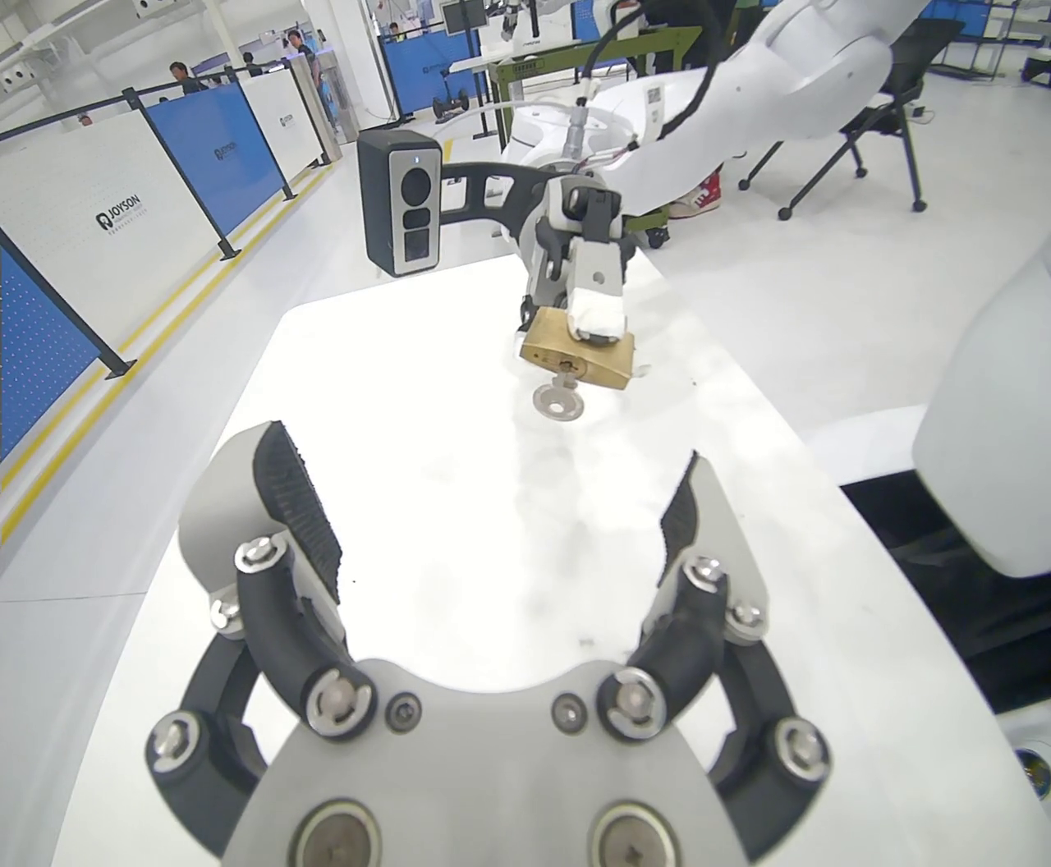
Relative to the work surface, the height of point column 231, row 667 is 208 mm.
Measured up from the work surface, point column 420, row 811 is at 216 mm.
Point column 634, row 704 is 211 mm above the work surface.
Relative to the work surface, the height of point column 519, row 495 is 0 mm.
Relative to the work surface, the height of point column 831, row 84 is 209 mm.
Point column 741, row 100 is 206 mm above the work surface.
